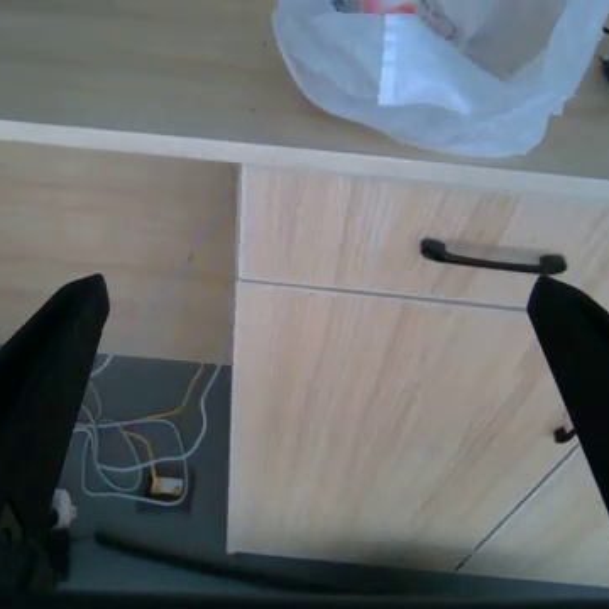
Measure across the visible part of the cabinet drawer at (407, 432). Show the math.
Actual size ≈ 44.3 cm
Edge pixels: (232, 416), (569, 447)
Size in pixels = √((569 - 232)² + (447 - 416)²) = 338 px
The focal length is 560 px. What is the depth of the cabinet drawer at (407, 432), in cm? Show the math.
Depth = focal length · actual size / size in pixels = 560 · 44.3 / 338 = 73.4 cm
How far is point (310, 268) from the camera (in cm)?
52.2
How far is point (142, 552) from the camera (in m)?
1.131
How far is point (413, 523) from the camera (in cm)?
93.5
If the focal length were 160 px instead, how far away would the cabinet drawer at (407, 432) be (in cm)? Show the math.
Depth = focal length · actual size / size in pixels = 160 · 44.3 / 338 = 21.0 cm
